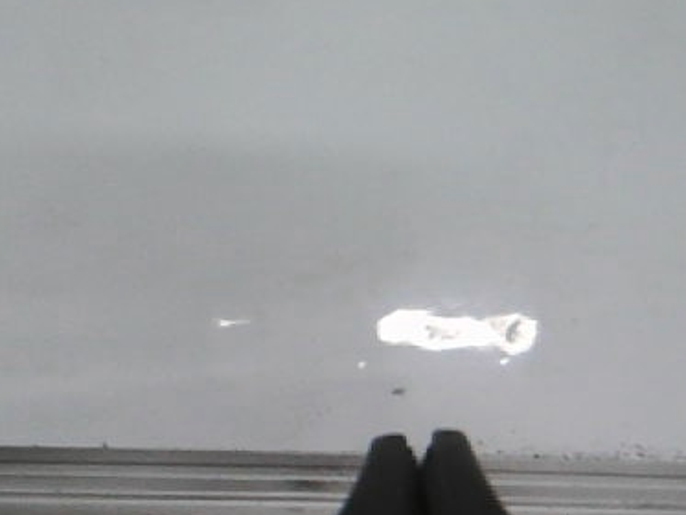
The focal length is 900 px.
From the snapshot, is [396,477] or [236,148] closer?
[396,477]

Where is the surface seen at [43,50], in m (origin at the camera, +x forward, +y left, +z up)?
(0.173, 0.055, 0.038)

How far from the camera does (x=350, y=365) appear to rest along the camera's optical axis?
0.173 m

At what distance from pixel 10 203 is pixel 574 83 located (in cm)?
10.9

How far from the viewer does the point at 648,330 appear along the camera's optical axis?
17.5cm

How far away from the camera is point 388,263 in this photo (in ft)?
0.570

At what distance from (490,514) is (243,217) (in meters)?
0.096

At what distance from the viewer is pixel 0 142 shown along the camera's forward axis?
0.172 m

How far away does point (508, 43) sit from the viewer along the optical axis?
17.5 cm

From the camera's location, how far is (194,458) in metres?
0.170

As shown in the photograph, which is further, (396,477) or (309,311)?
(309,311)

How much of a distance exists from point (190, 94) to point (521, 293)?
0.243 feet

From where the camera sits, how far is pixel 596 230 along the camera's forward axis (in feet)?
0.573

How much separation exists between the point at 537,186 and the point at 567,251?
0.014 meters

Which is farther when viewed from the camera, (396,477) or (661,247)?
(661,247)

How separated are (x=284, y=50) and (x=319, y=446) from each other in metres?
0.076

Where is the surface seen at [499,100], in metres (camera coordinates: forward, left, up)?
(0.175, -0.031, 0.031)

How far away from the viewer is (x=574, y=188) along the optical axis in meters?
0.175

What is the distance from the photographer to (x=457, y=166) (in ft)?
0.572

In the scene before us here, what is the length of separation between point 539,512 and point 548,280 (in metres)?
0.044

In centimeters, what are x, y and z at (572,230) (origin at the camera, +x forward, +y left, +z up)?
(17.5, -4.5, 0.5)
